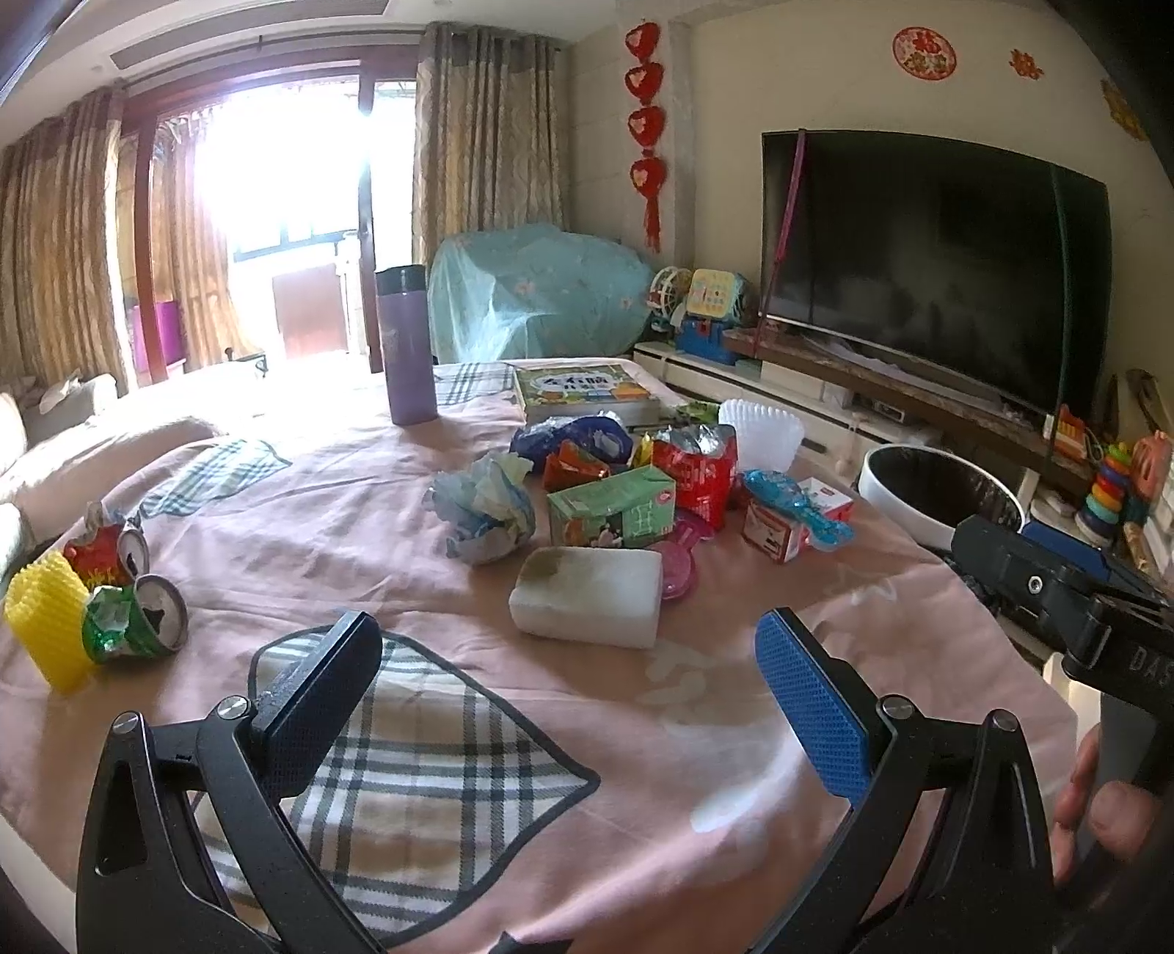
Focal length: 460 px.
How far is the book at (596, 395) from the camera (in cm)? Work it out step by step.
Actual size ≈ 15.9 cm
Opposite edges: (517, 395), (651, 395)
Size in the image = 651 - 517 = 134 px
Depth = focal length · actual size / size in the image = 460 · 15.9 / 134 = 54.6 cm
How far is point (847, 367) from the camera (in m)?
1.068
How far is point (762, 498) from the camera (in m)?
0.302
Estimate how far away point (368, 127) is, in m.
1.705
